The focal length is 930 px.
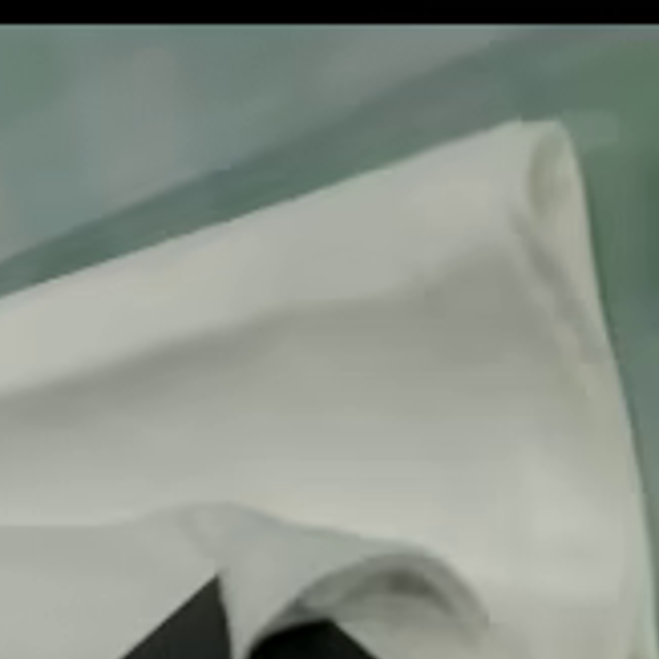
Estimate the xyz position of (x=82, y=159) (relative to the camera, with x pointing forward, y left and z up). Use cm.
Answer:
(26.0, 6.9, 4.8)

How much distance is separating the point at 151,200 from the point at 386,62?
7.9cm

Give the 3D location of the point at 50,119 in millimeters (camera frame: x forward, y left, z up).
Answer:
(264, 80, 60)

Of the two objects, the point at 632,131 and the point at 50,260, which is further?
the point at 50,260

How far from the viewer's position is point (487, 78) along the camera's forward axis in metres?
0.189

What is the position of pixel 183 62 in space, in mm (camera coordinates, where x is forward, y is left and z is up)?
(231, 36, 65)

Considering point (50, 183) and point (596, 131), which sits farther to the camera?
point (50, 183)

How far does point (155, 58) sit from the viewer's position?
9.28 inches

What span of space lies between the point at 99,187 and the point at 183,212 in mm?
33

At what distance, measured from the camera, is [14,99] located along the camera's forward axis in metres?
0.272

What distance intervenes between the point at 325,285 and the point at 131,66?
0.080 metres

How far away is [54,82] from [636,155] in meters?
0.161

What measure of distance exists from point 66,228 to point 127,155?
36mm

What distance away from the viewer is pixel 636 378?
185 millimetres

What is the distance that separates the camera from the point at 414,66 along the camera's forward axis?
0.196 metres

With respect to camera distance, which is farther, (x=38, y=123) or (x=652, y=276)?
(x=38, y=123)

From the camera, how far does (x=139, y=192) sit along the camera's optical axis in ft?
0.820

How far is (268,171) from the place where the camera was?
22.4 cm

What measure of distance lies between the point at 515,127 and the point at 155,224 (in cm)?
10.3

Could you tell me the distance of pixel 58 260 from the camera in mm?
278

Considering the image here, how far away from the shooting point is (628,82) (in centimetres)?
17.4
